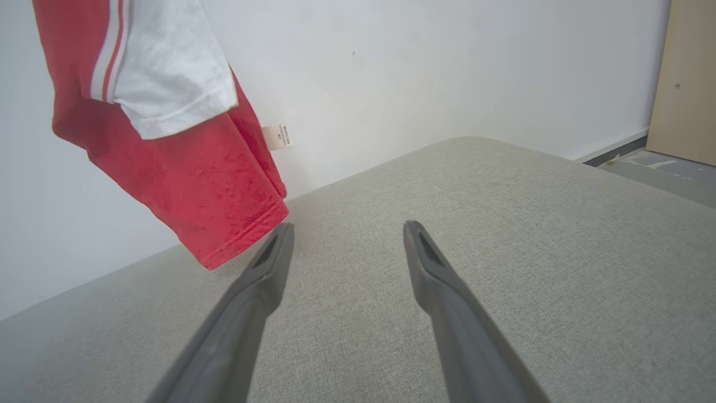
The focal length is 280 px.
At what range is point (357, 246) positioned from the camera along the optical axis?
30.8 centimetres

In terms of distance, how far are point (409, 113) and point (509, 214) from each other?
0.437m

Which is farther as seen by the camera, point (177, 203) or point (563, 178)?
point (563, 178)

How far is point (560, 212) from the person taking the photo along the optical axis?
0.276 m

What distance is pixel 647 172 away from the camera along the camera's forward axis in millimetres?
835

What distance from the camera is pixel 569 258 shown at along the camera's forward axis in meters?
0.228

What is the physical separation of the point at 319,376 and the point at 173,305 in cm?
20.8

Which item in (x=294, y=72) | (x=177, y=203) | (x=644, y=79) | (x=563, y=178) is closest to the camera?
(x=177, y=203)

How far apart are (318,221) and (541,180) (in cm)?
28.9

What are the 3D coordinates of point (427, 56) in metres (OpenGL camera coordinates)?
(0.161, 0.331, -0.622)

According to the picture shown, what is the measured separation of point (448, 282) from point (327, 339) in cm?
17.7

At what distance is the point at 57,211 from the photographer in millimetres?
548

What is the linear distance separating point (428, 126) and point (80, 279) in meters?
0.912

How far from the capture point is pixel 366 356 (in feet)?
0.668

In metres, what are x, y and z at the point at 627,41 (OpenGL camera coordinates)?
(0.776, 0.460, -0.738)

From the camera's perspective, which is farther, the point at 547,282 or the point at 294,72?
the point at 294,72

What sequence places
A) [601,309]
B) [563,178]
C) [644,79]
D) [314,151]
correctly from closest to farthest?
1. [601,309]
2. [563,178]
3. [314,151]
4. [644,79]

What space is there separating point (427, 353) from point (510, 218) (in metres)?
0.170

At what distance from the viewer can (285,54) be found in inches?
21.68

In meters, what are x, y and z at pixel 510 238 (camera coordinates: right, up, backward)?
(0.148, -0.036, -0.263)

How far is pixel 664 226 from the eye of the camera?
0.757ft

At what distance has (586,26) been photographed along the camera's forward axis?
2.253 feet
